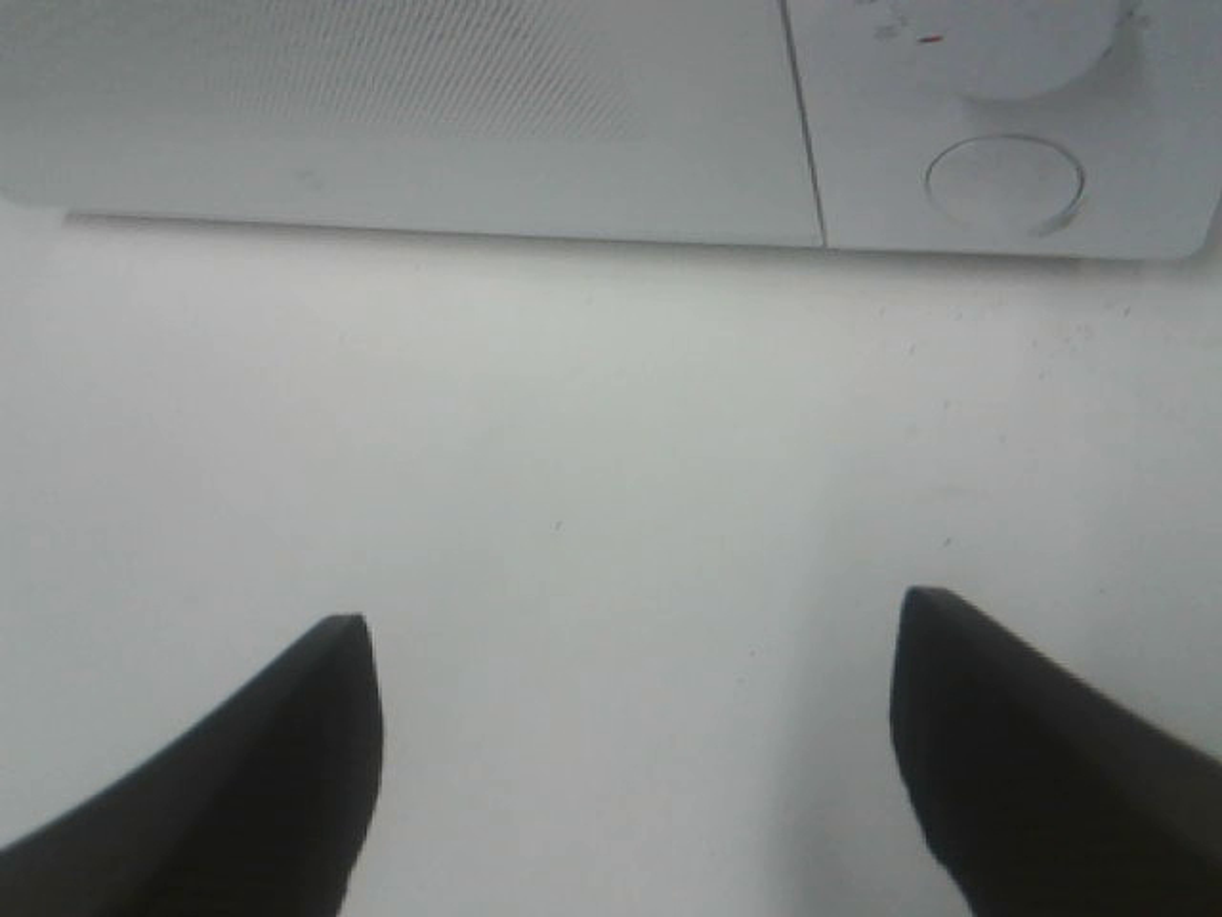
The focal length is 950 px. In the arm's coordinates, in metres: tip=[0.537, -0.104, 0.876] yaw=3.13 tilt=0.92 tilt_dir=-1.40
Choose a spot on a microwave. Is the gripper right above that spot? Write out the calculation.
Microwave: pixel (902, 125)
Where the gripper would land: (720, 822)
Error right in the image ≈ 0.058 m
Error up in the image ≈ 0.140 m
Image right, in the arm's axes = (cos(yaw), sin(yaw)) = (cos(3.13), sin(3.13)) = (-1.000, 0.012)
Image up, in the arm's axes = (-sin(yaw), cos(yaw)) = (-0.012, -1.000)
Move = error right × image right + error up × image up = 0.058 × (-1.000, 0.012) + 0.140 × (-0.012, -1.000) = (-0.060, -0.139) m
New position = tip + move = (0.537, -0.104) + (-0.060, -0.139) = (0.477, -0.243) m
Distance to move = √((-0.060)² + (-0.139)²) = 0.151 m
Lined up (within 0.02 m)? 0.151 ≥ 0.02, so no
